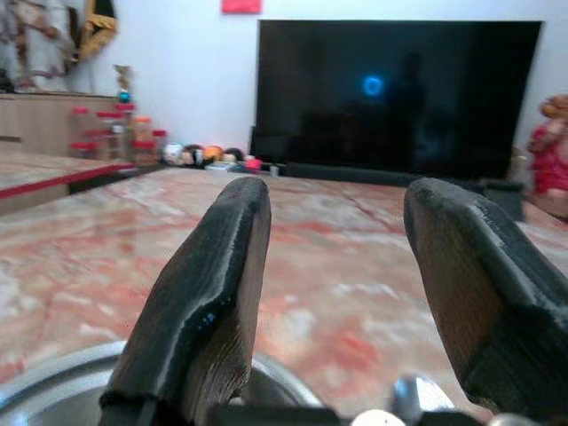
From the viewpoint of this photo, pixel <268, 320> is 28 centimeters away.
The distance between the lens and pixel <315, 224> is 52 centimeters.
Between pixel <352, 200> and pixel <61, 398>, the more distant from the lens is pixel <352, 200>.
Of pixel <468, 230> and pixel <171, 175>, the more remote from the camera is pixel <171, 175>.
